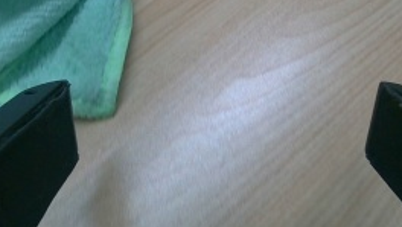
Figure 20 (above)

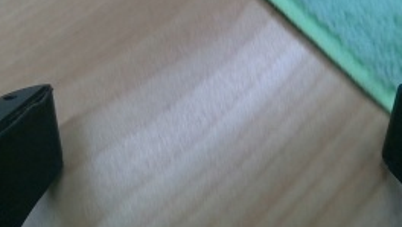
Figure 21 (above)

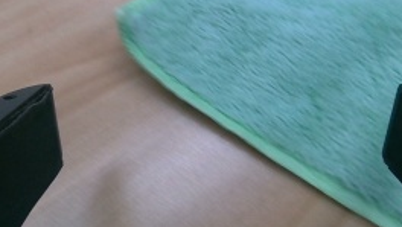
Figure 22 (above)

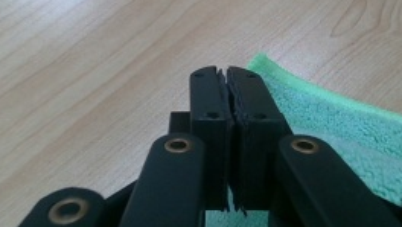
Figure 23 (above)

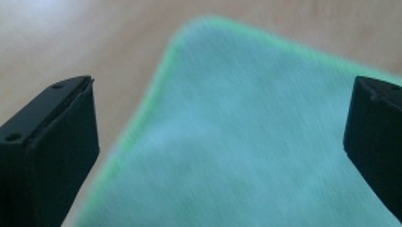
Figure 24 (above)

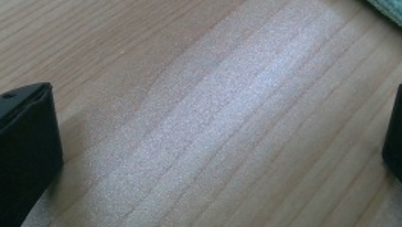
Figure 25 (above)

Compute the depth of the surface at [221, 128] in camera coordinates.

3.9 in.

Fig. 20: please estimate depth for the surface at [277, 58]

5.7 in.

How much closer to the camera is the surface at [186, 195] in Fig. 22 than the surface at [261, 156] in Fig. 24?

1.5 in.

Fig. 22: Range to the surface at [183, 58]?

5.6 in.

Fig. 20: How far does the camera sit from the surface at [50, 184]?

3.2 in.

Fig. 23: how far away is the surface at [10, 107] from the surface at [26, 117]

0.4 in.

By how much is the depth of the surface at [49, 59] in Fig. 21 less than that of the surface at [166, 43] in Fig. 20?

1.6 in.

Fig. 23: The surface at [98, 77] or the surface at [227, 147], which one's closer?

The surface at [227, 147].

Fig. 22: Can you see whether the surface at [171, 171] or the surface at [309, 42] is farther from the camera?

The surface at [309, 42].

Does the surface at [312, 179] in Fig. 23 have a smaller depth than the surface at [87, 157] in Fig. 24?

Yep.

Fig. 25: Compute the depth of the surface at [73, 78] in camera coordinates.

4.1 in.

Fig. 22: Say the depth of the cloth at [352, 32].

5.9 in.

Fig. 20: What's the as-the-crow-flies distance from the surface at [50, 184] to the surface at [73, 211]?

1.6 in.

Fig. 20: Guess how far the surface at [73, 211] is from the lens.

4.7 in.

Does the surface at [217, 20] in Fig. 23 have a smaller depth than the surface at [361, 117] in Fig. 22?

Nope.

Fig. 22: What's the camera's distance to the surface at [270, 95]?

5.4 in.

